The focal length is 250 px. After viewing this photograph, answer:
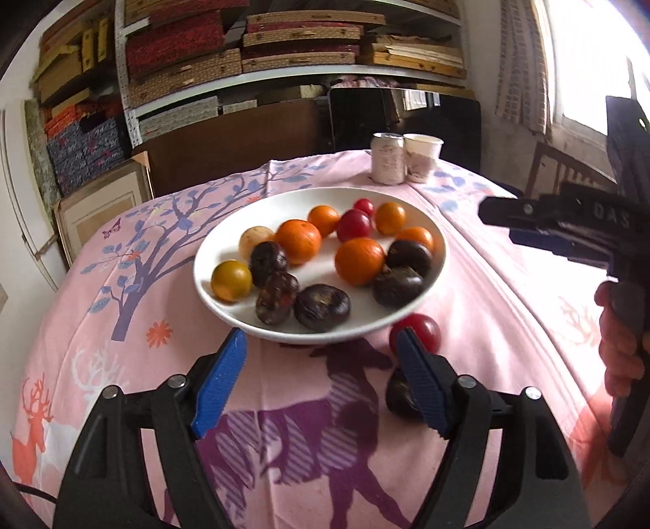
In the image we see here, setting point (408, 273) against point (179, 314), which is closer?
point (408, 273)

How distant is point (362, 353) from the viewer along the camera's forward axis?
18.0cm

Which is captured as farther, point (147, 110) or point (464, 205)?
point (147, 110)

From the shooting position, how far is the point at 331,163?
0.528 meters

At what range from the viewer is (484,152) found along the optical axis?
123.7 cm

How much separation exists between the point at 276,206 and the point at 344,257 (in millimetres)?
165

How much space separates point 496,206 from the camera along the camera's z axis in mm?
121

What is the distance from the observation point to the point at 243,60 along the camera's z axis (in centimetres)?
76.7

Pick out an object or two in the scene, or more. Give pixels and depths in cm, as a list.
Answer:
- white bowl [215, 248]: 26.1 cm
- red tomato [423, 330]: 15.4 cm
- brown cabinet [228, 143]: 95.2 cm
- dark purple fruit [400, 397]: 12.3 cm

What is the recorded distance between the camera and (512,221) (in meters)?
0.113

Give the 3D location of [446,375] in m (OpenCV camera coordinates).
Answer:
(0.045, 0.039, 0.077)

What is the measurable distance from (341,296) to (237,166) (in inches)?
40.55

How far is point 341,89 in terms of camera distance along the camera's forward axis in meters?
0.884

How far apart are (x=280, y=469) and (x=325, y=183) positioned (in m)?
0.429

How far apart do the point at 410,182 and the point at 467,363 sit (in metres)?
0.357

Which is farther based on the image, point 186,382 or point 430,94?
point 430,94

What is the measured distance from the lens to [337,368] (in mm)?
172

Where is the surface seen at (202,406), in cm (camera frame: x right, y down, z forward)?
(-3.8, 4.4, 6.5)
